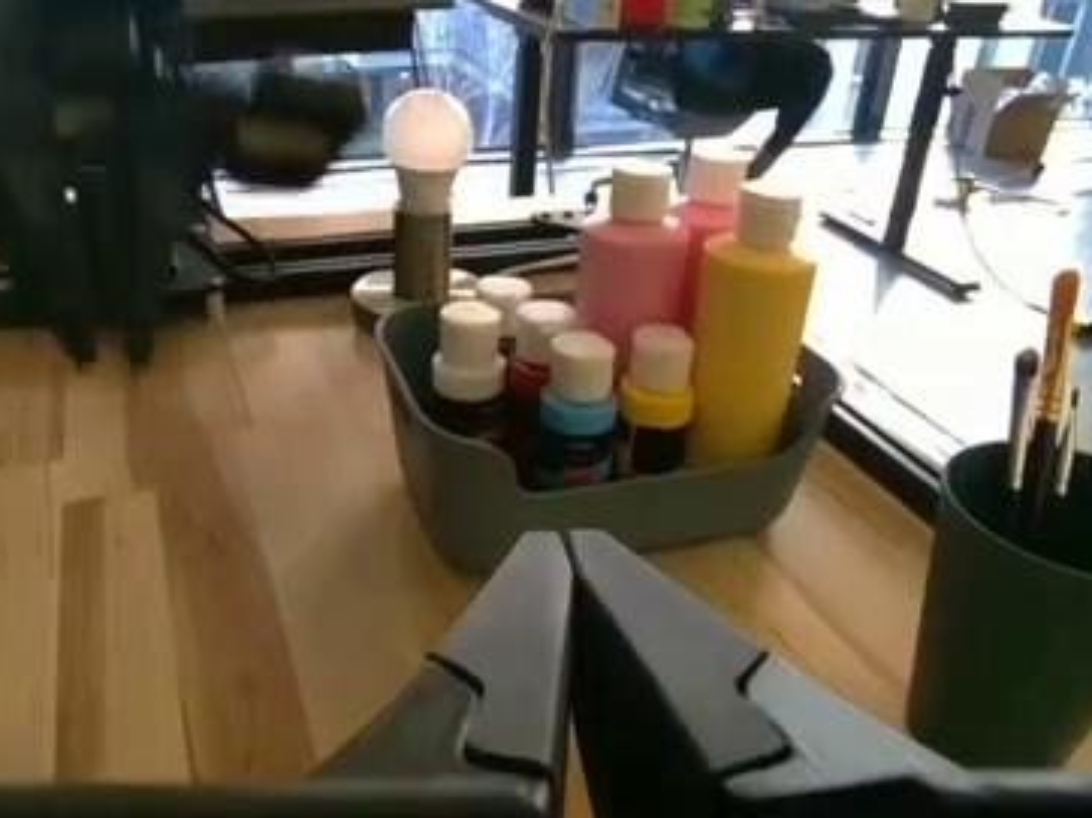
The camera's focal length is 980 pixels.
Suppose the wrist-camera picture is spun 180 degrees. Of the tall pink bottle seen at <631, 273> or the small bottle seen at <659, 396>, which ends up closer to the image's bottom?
the tall pink bottle
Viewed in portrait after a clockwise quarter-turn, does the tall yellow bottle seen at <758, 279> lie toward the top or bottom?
bottom
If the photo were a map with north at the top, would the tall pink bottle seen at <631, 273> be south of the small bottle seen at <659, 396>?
no
